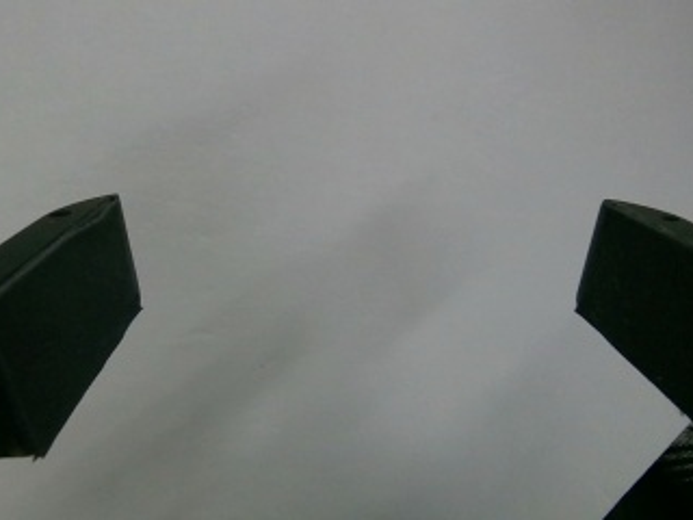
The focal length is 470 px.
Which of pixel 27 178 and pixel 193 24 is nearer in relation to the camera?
pixel 27 178

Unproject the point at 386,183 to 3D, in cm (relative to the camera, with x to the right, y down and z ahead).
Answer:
(1.5, -3.0, 18.2)

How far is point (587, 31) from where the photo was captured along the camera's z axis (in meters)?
0.231

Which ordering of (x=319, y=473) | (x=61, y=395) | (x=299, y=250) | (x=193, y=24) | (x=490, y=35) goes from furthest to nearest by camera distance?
(x=490, y=35) > (x=193, y=24) > (x=299, y=250) > (x=319, y=473) > (x=61, y=395)

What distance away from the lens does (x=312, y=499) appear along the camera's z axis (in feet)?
0.454

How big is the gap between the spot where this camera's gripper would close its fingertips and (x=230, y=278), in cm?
6.7

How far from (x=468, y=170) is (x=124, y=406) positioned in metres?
0.150

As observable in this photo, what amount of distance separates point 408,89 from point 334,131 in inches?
1.57

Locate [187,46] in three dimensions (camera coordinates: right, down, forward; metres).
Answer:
(-0.066, -0.088, 0.192)

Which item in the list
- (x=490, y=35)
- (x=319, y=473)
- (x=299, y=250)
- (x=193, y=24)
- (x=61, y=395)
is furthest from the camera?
(x=490, y=35)

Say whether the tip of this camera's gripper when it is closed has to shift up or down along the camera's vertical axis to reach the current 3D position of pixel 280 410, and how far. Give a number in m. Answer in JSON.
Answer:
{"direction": "down", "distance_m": 0.052}

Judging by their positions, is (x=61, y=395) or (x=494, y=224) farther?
(x=494, y=224)

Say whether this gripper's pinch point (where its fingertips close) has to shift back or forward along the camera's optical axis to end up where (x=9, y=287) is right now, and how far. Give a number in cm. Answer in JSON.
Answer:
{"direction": "back", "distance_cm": 4.9}

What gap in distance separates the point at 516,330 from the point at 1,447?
151 mm

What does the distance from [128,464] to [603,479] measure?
148 mm

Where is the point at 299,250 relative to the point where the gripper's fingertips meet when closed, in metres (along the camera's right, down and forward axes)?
(-0.018, 0.001, 0.059)

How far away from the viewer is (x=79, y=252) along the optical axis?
0.072 m

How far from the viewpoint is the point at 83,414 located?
0.137m

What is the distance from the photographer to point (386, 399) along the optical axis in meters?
0.153

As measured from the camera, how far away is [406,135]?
0.192 metres

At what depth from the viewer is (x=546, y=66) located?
219mm

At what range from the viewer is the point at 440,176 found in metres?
0.187

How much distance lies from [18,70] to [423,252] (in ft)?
0.556

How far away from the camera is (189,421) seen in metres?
0.141

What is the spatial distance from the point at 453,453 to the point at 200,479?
0.256 feet

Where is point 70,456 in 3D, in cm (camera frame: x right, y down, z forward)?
(-8.0, 5.7, 13.2)

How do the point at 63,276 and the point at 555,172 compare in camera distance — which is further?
the point at 555,172
